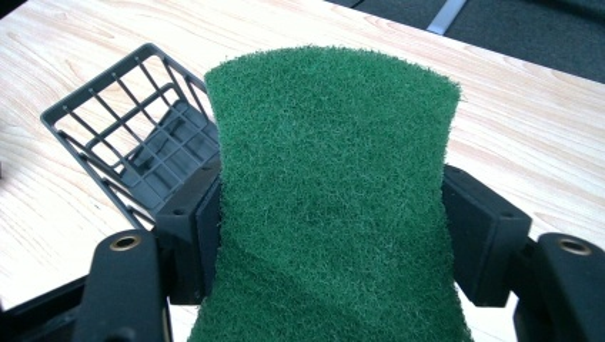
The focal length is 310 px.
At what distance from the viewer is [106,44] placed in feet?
1.275

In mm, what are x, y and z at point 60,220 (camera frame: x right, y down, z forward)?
(-220, 45, 281)

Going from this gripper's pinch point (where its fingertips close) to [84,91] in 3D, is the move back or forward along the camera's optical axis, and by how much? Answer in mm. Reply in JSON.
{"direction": "forward", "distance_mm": 101}

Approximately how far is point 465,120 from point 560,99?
0.324 feet

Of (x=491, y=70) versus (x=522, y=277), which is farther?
(x=491, y=70)

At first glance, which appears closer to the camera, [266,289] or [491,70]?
[266,289]

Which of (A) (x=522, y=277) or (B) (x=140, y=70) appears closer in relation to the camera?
(A) (x=522, y=277)

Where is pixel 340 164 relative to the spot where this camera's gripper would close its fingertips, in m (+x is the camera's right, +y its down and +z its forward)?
(0.000, -0.008, -0.037)

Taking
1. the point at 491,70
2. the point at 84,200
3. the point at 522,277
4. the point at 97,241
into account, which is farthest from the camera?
the point at 491,70

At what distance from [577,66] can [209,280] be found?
151.0 cm

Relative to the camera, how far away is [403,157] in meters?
0.077

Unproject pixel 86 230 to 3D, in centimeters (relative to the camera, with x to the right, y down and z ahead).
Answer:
(-19.2, 5.3, 27.4)

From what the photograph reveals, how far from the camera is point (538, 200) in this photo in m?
0.260

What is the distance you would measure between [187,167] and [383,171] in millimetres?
221

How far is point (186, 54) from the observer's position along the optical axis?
371 mm

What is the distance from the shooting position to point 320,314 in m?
0.070

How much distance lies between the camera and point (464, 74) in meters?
0.327

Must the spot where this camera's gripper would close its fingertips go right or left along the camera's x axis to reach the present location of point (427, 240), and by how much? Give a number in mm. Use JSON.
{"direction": "right", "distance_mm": 22}

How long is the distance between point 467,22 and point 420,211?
1483mm

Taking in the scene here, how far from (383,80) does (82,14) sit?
50.5cm

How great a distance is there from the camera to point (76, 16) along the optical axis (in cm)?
41.9

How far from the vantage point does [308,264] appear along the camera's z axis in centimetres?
7.3

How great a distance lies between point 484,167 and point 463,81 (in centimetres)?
10.1

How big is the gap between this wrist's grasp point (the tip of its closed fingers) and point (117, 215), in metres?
0.245

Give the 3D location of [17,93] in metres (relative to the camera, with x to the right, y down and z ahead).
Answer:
(-0.331, -0.090, 0.359)

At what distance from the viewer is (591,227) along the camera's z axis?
24.7 centimetres

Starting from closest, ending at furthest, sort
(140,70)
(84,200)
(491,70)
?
(84,200) → (491,70) → (140,70)
